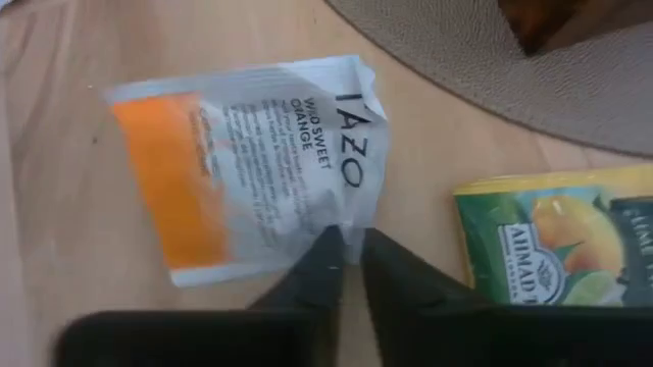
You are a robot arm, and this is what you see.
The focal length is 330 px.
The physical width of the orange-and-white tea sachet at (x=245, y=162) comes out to 0.07 metres.
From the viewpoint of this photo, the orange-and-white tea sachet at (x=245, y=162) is 0.10 metres away.
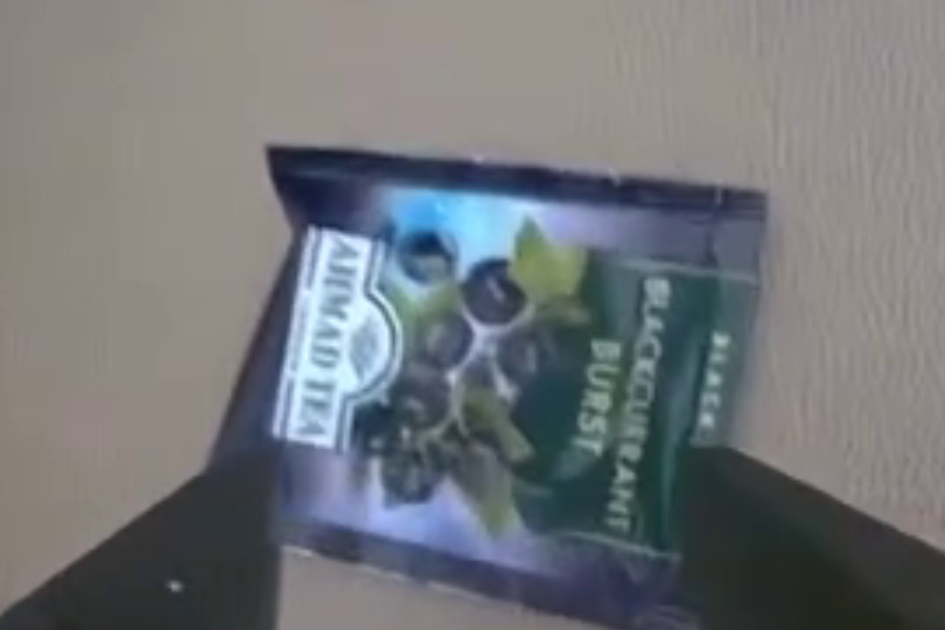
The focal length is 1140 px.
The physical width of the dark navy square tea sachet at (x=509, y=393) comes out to 0.07 metres.
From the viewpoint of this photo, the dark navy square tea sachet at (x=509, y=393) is 0.17 metres away.
